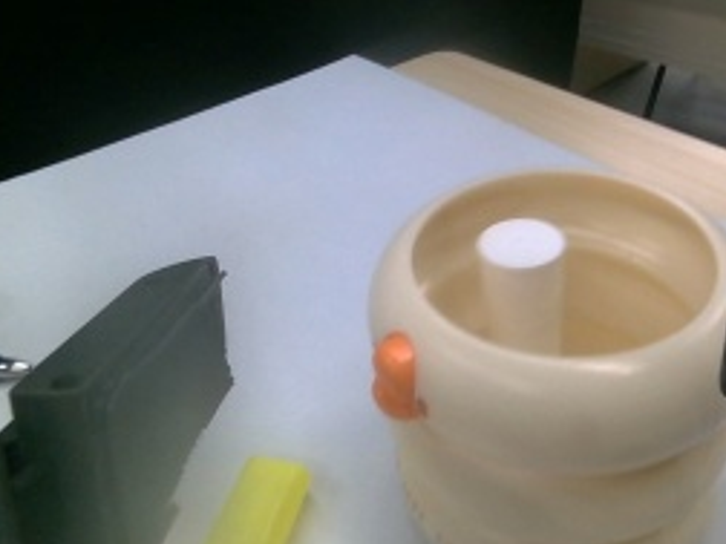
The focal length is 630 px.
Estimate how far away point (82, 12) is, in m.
0.749
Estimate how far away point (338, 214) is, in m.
0.362
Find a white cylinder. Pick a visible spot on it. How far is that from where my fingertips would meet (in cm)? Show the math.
Where the fingertips would meet: pixel (466, 285), depth ≈ 11.2 cm
White cylinder: pixel (520, 274), depth ≈ 17.3 cm
Forward = object depth - fingertip depth = 17.3 - 11.2 = 6.1 cm
Right of the fingertips ≈ 2.0 cm
Down from the fingertips ≈ 0.1 cm
Total distance = sqrt(forward^2 + right^2 + down^2) = sqrt(6.1^2 + 2.0^2 + 0.1^2) = 6.4 cm
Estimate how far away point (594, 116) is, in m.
0.473
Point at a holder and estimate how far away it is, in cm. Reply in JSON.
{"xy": [554, 366], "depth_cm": 13.6}
